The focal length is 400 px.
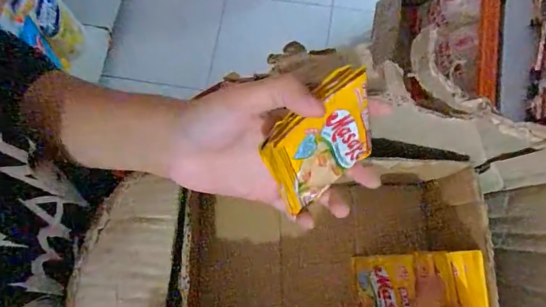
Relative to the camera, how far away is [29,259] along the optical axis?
265 millimetres

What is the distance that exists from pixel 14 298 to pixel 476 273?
34.7 cm

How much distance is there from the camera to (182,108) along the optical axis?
26.8cm

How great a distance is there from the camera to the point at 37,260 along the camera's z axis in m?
0.271

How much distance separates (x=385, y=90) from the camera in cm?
30.5

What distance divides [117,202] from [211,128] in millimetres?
113

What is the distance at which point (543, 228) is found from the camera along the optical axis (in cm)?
32.6

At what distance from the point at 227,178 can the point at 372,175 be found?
0.114 m

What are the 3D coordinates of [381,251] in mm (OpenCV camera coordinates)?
(105, 95, 384)

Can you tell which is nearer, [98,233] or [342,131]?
[342,131]

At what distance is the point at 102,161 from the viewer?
1.037ft

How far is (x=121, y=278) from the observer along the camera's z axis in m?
0.270

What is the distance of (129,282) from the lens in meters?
0.270

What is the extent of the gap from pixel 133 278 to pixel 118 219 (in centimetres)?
4.6

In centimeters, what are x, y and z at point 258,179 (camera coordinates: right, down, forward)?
(-1.0, 1.8, 27.7)

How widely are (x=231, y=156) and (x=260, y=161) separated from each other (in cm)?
2.0

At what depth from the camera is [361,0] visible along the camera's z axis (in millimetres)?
1305

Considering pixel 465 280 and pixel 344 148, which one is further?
pixel 465 280

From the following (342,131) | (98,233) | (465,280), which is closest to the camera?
(342,131)

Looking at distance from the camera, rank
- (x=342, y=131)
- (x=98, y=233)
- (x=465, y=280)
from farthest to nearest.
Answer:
(x=465, y=280), (x=98, y=233), (x=342, y=131)

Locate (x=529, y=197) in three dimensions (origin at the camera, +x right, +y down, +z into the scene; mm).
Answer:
(222, 38, 343)

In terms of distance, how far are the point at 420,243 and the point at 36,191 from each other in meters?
0.327

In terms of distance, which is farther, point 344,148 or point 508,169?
point 508,169
